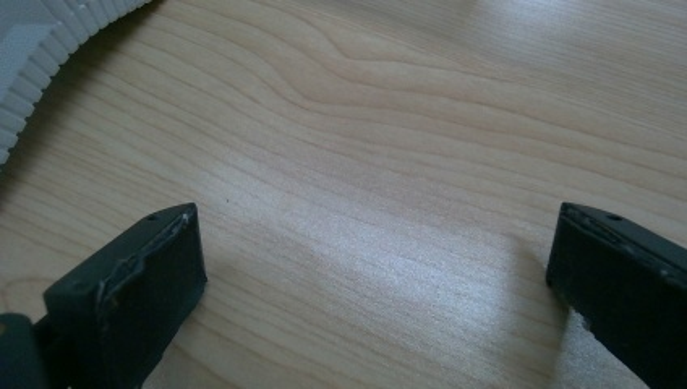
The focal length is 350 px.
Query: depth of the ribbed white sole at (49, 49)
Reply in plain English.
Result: The camera is 0.104 metres from the ribbed white sole at (49, 49).
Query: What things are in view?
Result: A pale ribbed-edged object and two dark gripper fingers are in view over a wood-grain surface.
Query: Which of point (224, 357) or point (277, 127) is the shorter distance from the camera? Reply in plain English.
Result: Point (224, 357), by the look of it.
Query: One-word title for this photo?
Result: Woodgrain
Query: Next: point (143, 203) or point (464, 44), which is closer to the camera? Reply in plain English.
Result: Pretty sure it's point (143, 203).
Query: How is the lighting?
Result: Dim, with a soft glare on the surface
